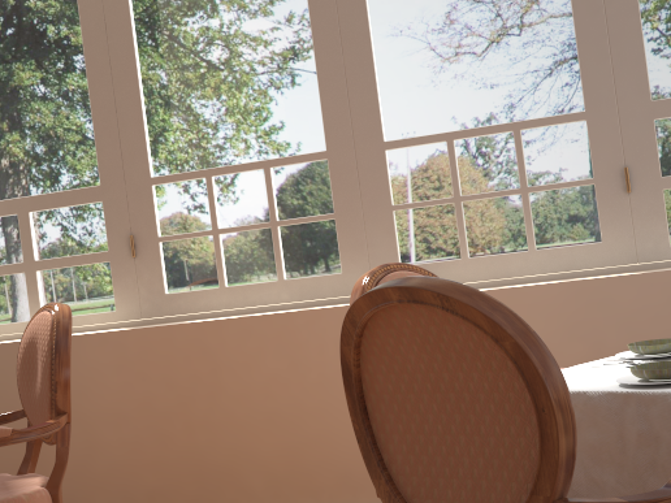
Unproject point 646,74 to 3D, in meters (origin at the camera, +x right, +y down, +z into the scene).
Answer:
(0.95, -0.54, 3.63)

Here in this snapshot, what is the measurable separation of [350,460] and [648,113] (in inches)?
56.1

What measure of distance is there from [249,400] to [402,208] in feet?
2.66

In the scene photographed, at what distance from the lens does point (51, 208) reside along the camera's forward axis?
4101 millimetres

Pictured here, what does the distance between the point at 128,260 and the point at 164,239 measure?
0.16 metres

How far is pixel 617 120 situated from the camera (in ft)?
12.0

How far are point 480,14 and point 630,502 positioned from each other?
246cm

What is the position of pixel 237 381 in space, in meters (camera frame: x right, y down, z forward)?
(-0.33, 0.43, 3.80)

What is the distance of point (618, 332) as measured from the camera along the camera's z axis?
3.53 m

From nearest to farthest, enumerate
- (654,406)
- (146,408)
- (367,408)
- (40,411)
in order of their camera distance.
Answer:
(367,408), (654,406), (40,411), (146,408)

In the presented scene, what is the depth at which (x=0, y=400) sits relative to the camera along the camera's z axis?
4.01 m

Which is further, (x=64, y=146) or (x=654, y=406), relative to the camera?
(x=64, y=146)

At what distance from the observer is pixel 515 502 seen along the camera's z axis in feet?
5.21

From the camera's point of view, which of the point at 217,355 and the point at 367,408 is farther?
the point at 217,355

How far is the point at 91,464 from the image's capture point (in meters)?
3.93

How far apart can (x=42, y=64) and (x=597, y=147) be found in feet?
6.41

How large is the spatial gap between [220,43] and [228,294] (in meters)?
0.86

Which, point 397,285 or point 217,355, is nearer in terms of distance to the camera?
point 397,285

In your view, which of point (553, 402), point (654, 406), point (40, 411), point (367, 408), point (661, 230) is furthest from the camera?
point (661, 230)

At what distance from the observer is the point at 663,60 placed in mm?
3631

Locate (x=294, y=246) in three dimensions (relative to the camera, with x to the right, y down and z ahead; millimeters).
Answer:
(-140, -18, 3911)

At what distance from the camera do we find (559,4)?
12.1 feet

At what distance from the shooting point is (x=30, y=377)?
3349 mm
